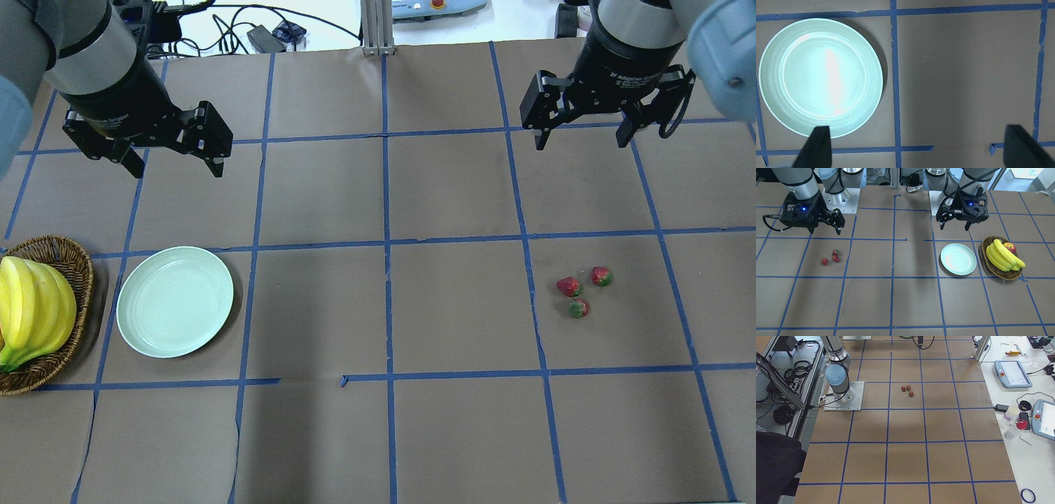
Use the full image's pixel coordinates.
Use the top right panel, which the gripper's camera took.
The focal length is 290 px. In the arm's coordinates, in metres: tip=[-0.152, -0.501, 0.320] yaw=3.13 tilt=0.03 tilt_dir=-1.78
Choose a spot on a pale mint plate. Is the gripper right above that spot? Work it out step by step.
Pale mint plate: pixel (820, 78)
Going straight down, the gripper lands at: (906, 53)
Gap right in the picture ≈ -0.141 m
Gap up in the picture ≈ -0.039 m
Picture right, in the arm's axes = (cos(yaw), sin(yaw)) = (cos(3.13), sin(3.13)) = (-1.000, 0.012)
Picture up, in the arm's axes = (-sin(yaw), cos(yaw)) = (-0.012, -1.000)
Move = gap right × picture right + gap up × picture up = -0.141 × (-1.000, 0.012) + (-0.039) × (-0.012, -1.000) = (0.141, 0.037) m
Goal = tip + move = (-0.152, -0.501) + (0.141, 0.037) = (-0.011, -0.464) m
Distance to move = √(0.141² + 0.037²) = 0.146 m
Lined up (within 0.02 m)? 0.146 ≥ 0.02, so no
